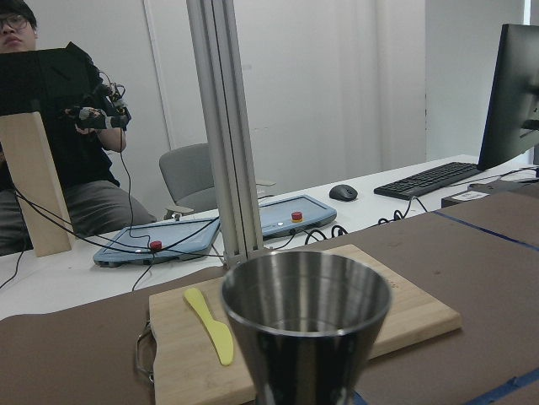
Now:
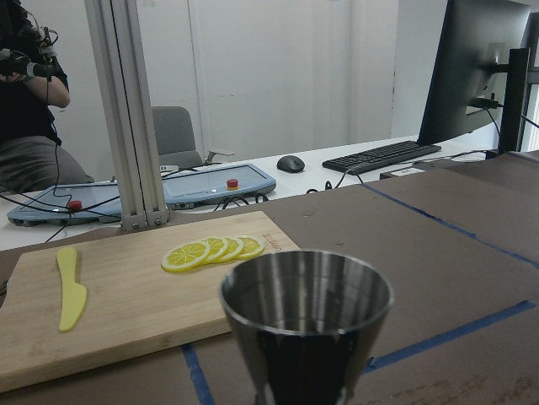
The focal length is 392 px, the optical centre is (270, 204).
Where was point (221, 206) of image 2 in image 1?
[291, 238]
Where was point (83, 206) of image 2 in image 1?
[163, 245]
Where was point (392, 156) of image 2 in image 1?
[441, 179]
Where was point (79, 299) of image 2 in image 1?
[226, 335]
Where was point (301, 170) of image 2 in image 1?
[355, 198]
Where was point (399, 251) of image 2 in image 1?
[497, 276]
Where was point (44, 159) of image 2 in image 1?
[111, 202]
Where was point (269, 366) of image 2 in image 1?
on the gripper
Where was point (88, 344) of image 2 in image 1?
hidden
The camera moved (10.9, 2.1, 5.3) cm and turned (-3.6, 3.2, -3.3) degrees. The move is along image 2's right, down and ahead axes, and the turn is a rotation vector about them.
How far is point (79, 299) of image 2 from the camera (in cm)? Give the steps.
Same point in image 1: (226, 335)
Lens distortion: small
With the camera's turn undone = (226, 335) rotated by (3.6, -3.2, 3.3) degrees = (198, 306)
Parallax in x = 198 - 79 = 119 px
Pixels from centre = 198 - 270 = -72 px
Depth = (focal length * move right - pixels from centre * move ahead) / parallax = (392 * 10.9 - (-72) * 5.3) / 119 = (4272.8 - (-381.6)) / 119 = 4654.4 / 119 = 39.1 cm
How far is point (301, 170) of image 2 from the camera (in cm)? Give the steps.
Same point in image 1: (355, 198)
Lens distortion: small
With the camera's turn undone = (355, 198) rotated by (3.6, -3.2, 3.3) degrees = (333, 178)
Parallax in x = 333 - 301 = 32 px
Pixels from centre = 333 - 270 = 63 px
Depth = (focal length * move right - pixels from centre * move ahead) / parallax = (392 * 10.9 - 63 * 5.3) / 32 = (4272.8 - 333.9) / 32 = 3938.9 / 32 = 123.1 cm
